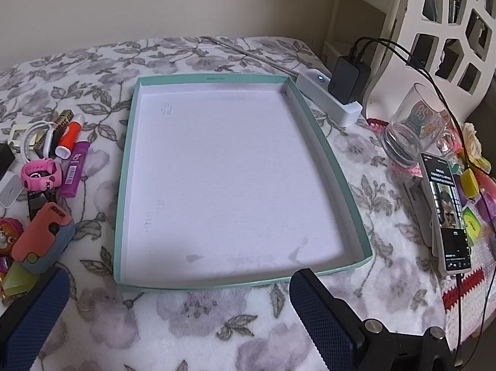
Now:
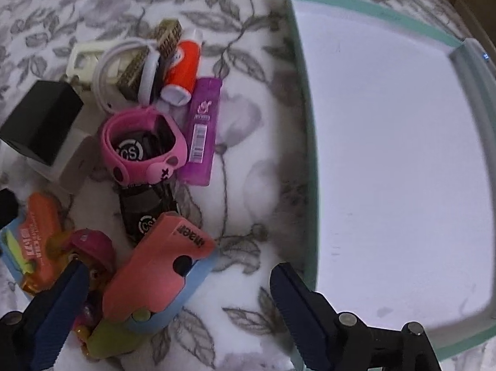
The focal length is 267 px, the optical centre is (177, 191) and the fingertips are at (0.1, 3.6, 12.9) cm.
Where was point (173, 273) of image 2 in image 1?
[48, 232]
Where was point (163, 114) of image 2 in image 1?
[55, 162]
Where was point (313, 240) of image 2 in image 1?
[119, 215]
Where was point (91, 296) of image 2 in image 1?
[7, 253]
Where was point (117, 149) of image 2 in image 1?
[28, 177]
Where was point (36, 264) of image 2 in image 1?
out of view
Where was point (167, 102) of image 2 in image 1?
[60, 157]
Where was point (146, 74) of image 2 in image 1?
[46, 141]
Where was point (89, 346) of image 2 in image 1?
[4, 288]
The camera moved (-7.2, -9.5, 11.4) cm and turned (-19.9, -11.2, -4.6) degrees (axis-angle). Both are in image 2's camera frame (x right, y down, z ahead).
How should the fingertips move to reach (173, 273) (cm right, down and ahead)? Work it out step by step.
Match in image 1: (48, 232)
Lens distortion: significant, but it mostly cancels in the depth
With the camera's turn undone = (48, 232) rotated by (19.9, 11.2, 4.6) degrees = (108, 131)
Disparity in y = 131 - 273 = -142 px
Pixels from centre = 131 - 191 = -60 px
Depth = (focal length * move down - pixels from centre * move ahead) / disparity = (267 * (-9.5) - (-60) * 11.4) / (-142) = (-2536.5 - (-684)) / (-142) = -1852.5 / (-142) = 13.0 cm
Right of the camera: about -0.2 cm
Down from the camera: about 4.2 cm
From the fingertips = (right, down, depth) - fingertips = (-0.2, 4.2, 13.0) - (0.1, 3.6, 12.9) = (-0.3, 0.6, 0.1) cm
If I closed now, would that point be between the fingertips? yes
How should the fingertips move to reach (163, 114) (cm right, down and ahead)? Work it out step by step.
Match in image 1: (55, 162)
Lens distortion: significant, but it mostly cancels in the depth
With the camera's turn undone = (55, 162) rotated by (19.9, 11.2, 4.6) degrees = (111, 57)
Disparity in y = 57 - 114 = -57 px
Pixels from centre = 57 - 191 = -134 px
Depth = (focal length * move down - pixels from centre * move ahead) / disparity = (267 * (-9.5) - (-134) * 11.4) / (-57) = (-2536.5 - (-1527.6)) / (-57) = -1008.9 / (-57) = 17.7 cm
Right of the camera = (x - centre x) * depth / focal length = (163 - 177) * 17.7 / 267 = -0.9 cm
Down from the camera = (y - centre y) * depth / focal length = (114 - 191) * 17.7 / 267 = -5.1 cm
From the fingertips = (right, down, depth) - fingertips = (-0.9, -5.1, 17.7) - (0.1, 3.6, 12.9) = (-1.0, -8.7, 4.8) cm
If I closed now, would that point be between the fingertips? no
